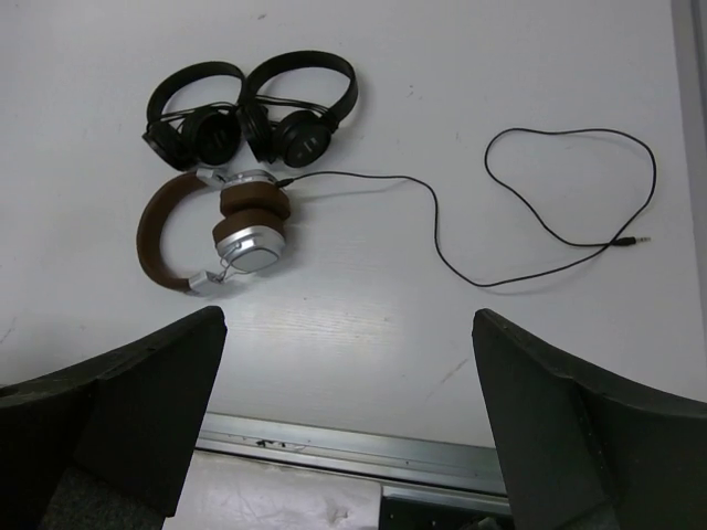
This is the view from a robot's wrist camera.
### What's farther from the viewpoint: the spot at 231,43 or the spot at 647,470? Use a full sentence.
Comparing the spot at 231,43 with the spot at 647,470, the object at greater depth is the spot at 231,43.

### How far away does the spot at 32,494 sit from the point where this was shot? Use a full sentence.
In this image, the depth of the spot at 32,494 is roughly 6.6 cm.

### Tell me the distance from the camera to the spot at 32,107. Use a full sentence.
The spot at 32,107 sits 69.4 cm from the camera.

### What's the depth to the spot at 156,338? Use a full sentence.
Seen from the camera, the spot at 156,338 lies at a depth of 11.0 cm.

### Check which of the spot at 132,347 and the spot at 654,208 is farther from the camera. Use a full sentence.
Comparing the spot at 132,347 with the spot at 654,208, the object at greater depth is the spot at 654,208.

